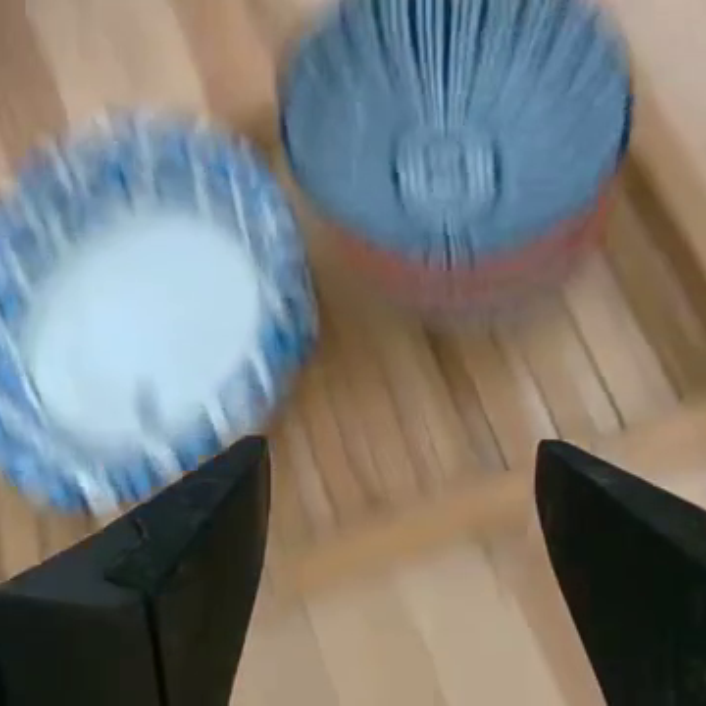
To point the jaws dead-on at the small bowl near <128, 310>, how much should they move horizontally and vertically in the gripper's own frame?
12.3 cm to the left, 3.5 cm down
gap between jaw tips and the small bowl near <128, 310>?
24.6 cm
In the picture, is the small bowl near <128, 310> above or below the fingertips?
above
